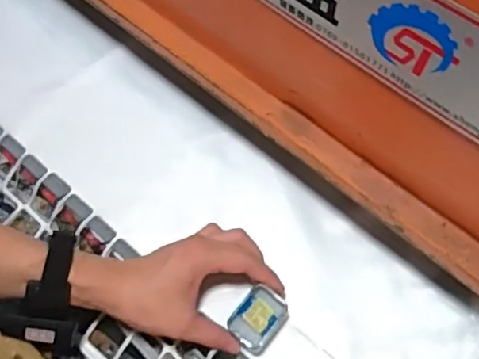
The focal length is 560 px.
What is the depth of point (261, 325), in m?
0.510
